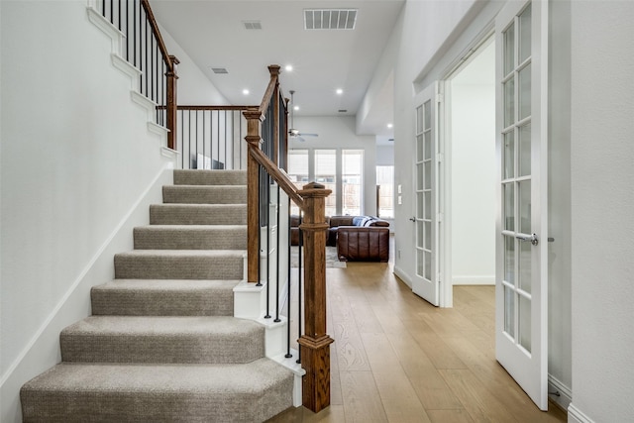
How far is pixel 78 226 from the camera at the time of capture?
221cm

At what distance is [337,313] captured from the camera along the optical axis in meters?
3.30

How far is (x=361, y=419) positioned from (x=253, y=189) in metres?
1.45

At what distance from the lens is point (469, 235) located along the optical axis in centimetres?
458

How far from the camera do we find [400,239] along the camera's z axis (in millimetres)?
4754

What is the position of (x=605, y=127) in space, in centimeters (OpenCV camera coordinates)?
(115, -34, 139)

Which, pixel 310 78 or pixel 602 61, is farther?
pixel 310 78

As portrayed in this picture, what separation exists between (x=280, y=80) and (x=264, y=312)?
6.11 metres

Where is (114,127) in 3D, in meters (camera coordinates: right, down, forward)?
(-1.55, -0.65, 2.67)

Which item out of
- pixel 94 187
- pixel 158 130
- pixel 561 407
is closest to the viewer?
pixel 561 407

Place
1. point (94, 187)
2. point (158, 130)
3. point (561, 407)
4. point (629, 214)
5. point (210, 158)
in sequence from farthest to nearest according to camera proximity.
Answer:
point (210, 158) > point (158, 130) > point (94, 187) > point (561, 407) > point (629, 214)

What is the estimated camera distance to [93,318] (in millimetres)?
2180

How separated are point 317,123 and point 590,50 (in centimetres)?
913

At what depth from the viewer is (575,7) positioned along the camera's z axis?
1.56 m

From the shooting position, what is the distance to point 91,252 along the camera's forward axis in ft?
7.64

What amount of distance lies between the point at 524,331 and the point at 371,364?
0.93 m

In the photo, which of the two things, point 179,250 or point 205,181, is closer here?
point 179,250

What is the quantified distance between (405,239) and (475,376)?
2493 mm

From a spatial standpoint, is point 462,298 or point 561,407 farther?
point 462,298

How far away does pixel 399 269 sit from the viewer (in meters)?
4.89

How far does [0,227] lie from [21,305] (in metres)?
0.41

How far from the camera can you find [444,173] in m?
3.48

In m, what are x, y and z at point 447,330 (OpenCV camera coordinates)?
(1.08, 0.98, 2.88)
